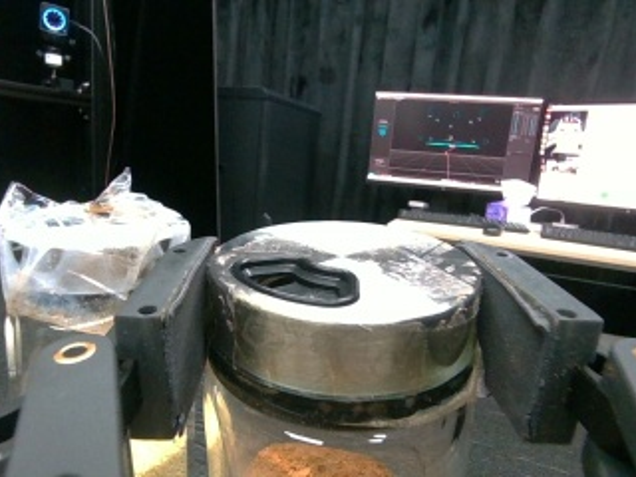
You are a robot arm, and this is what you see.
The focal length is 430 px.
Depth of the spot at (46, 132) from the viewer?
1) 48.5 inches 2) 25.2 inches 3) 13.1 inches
1
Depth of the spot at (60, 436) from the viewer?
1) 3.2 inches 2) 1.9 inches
2
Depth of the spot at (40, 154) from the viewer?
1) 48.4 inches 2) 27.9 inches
1
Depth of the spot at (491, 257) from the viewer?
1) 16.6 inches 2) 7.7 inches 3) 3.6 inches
3
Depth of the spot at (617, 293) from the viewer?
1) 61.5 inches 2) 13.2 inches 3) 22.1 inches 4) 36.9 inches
1
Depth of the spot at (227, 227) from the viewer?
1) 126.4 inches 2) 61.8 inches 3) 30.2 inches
2
